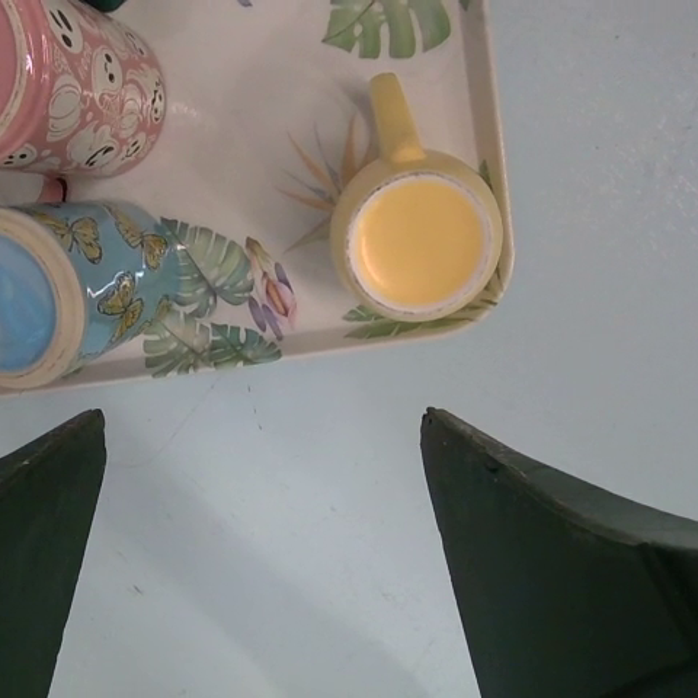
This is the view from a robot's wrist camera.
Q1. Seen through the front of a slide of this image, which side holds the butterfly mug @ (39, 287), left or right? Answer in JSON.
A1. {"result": "left"}

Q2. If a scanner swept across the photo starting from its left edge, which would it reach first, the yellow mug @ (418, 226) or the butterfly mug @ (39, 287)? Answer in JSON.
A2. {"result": "the butterfly mug"}

